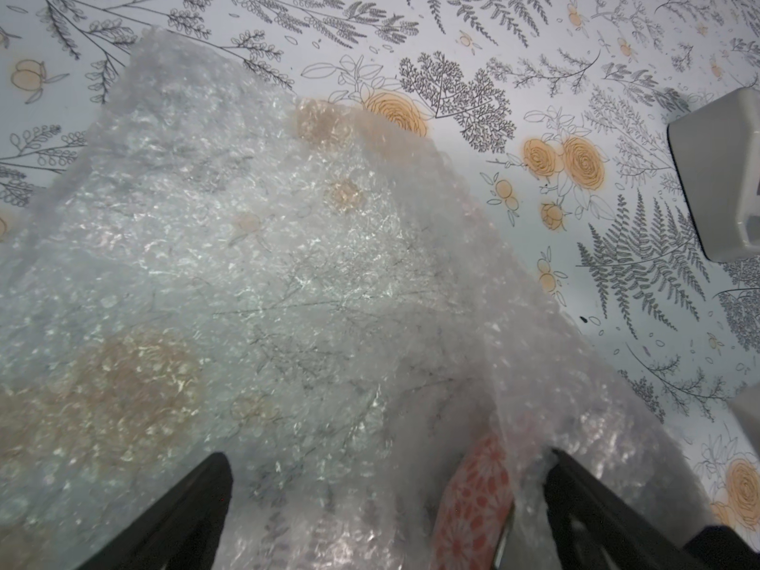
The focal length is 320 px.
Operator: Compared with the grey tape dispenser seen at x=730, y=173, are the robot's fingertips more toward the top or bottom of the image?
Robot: Bottom.
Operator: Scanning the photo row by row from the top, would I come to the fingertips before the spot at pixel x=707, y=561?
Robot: Yes.
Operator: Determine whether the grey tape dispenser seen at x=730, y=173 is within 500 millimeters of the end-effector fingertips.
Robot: Yes.
